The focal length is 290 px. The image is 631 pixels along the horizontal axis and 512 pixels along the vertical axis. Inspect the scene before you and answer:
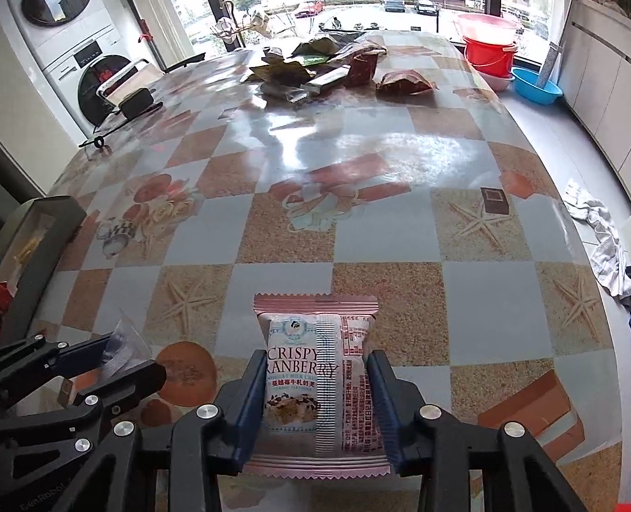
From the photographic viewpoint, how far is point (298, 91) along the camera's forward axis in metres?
0.29

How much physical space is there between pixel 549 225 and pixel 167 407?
285 millimetres

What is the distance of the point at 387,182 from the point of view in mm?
201

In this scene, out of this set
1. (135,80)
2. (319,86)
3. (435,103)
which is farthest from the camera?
(135,80)

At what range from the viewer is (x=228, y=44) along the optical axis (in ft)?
4.70

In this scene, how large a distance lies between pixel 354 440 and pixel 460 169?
20.1cm

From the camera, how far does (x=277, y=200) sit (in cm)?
21.1

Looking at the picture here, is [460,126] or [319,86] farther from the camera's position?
[319,86]

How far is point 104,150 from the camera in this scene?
38.3 centimetres

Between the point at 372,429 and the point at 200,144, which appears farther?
the point at 200,144

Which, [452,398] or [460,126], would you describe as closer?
[452,398]

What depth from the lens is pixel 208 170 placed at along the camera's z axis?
0.826 feet

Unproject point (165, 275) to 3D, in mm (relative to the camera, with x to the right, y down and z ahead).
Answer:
(-112, 12, 194)

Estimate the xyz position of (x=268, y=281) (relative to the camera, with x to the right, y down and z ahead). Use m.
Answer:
(-0.029, 0.016, 0.174)

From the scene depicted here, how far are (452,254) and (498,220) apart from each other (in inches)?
1.90

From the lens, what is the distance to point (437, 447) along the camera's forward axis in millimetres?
56

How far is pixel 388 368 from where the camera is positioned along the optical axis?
9.5 centimetres

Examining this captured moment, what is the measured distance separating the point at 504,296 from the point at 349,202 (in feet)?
0.39

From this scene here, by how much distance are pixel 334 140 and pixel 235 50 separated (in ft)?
1.66

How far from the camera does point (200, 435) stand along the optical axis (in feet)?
0.20

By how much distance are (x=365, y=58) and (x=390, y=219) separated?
24.4 cm

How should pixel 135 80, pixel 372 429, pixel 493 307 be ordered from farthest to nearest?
pixel 135 80, pixel 493 307, pixel 372 429

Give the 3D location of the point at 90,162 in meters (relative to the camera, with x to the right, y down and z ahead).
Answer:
(-0.402, -0.180, 0.379)
